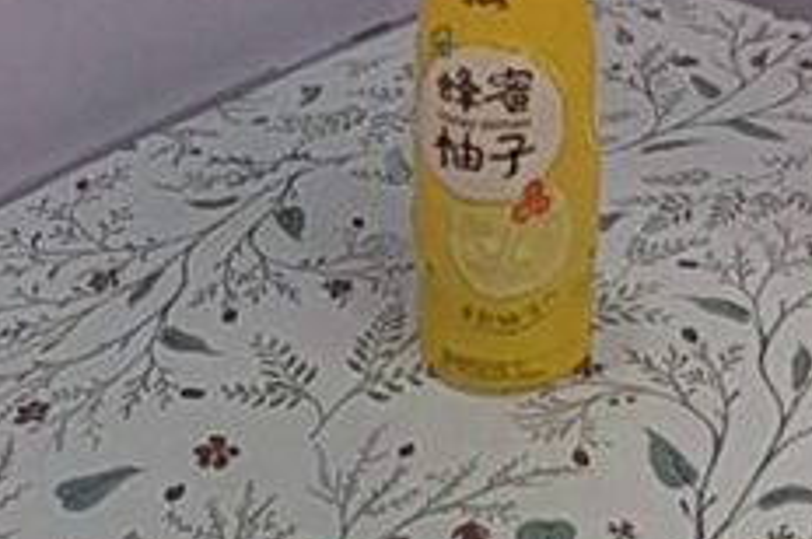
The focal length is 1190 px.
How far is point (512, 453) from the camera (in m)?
0.418
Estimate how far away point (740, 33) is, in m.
0.698
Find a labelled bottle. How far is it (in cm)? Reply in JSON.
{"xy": [509, 54], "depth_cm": 36.3}
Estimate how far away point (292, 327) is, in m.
0.485
